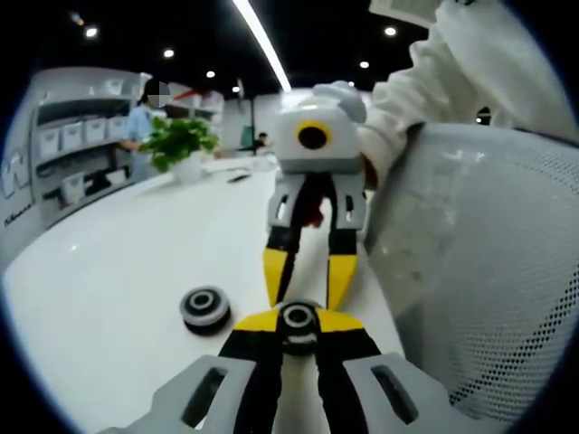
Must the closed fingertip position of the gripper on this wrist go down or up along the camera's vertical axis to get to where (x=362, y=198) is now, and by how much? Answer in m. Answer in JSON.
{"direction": "up", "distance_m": 0.080}

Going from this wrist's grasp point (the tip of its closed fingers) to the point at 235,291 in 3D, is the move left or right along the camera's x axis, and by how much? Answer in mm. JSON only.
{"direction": "left", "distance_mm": 58}

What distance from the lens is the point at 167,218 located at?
347 mm

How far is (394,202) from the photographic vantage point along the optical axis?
251mm

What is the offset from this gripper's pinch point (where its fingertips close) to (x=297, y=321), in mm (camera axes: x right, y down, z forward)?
(-1, 7, 1)

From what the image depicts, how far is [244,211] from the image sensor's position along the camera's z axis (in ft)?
1.211

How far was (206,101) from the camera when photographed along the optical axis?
10.740 ft

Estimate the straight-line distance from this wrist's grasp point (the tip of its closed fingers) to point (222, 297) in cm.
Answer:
6.4

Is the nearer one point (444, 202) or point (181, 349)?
point (181, 349)

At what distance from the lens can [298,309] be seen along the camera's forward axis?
12.4cm

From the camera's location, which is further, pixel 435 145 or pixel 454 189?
pixel 435 145

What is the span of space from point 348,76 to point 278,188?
16.871 feet

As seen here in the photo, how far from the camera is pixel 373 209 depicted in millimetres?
292

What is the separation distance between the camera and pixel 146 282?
0.545 feet

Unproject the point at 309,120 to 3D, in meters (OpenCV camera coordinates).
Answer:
(0.012, -0.078, 0.132)

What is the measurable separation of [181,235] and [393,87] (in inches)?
16.42

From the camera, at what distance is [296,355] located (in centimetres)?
10.9

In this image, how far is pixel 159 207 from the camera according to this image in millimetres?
427

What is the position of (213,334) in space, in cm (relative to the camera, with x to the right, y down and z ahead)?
(-6.1, 8.6, 12.2)

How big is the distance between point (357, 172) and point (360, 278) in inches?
4.16

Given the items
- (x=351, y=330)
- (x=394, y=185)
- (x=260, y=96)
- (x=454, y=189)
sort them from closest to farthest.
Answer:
1. (x=351, y=330)
2. (x=454, y=189)
3. (x=394, y=185)
4. (x=260, y=96)

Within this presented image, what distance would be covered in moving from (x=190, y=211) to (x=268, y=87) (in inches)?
212.24

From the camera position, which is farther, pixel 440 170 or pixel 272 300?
pixel 440 170

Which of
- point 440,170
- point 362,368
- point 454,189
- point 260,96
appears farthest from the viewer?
point 260,96

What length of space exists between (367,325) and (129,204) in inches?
28.60

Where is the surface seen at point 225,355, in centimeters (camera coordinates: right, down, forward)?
(-2.8, 5.5, 6.3)

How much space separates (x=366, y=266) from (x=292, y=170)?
131 mm
